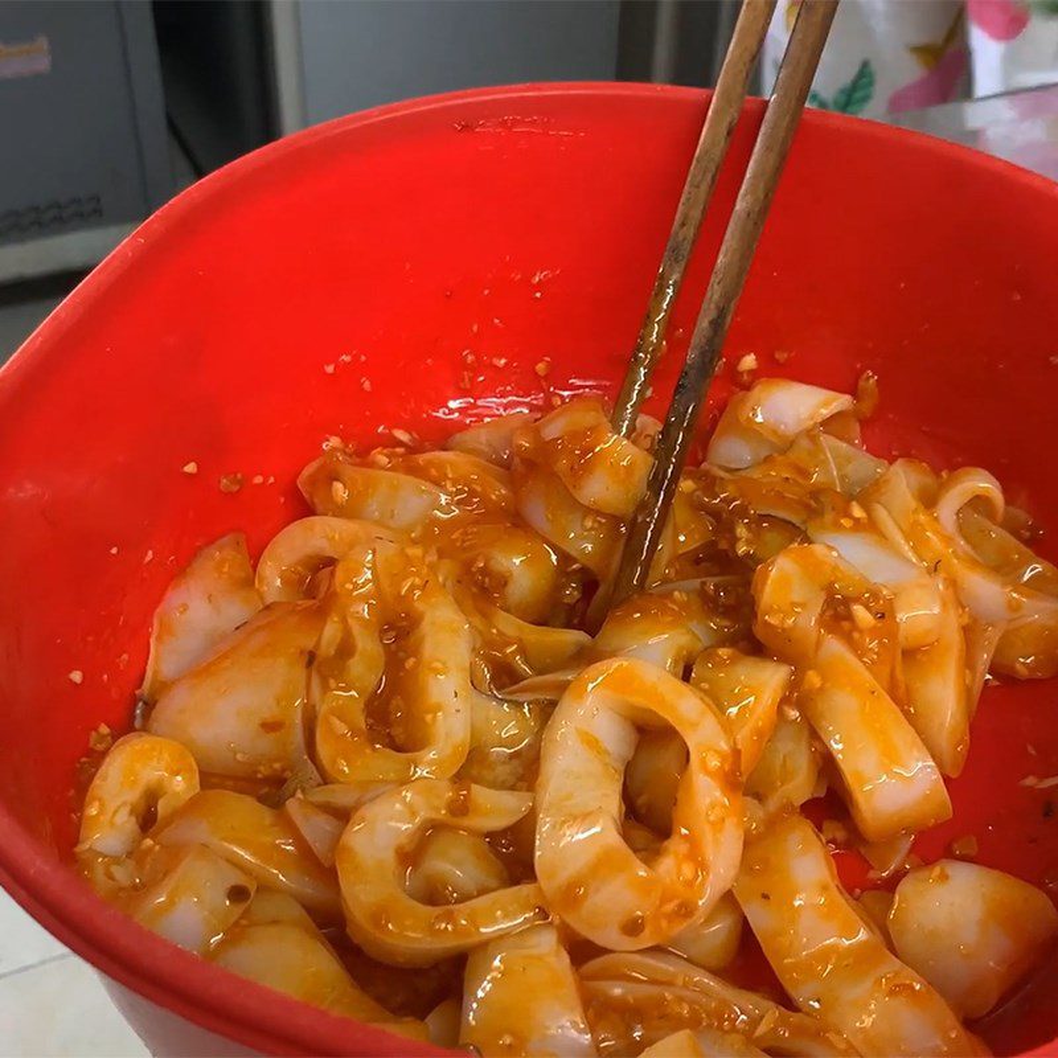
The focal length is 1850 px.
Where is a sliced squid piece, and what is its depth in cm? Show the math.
Position in the image: (597, 810)
Endpoints: (628, 659), (636, 947)
Span in pixels = sqrt((636 - 628)^2 + (947 - 659)^2) = 288 px
Physical span: about 5.7 cm
Distance = focal length * physical span / span in pixels = 1850 * 5.7 / 288 = 36.6 cm
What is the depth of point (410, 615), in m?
0.409
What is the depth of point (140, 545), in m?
0.427
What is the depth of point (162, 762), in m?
0.389
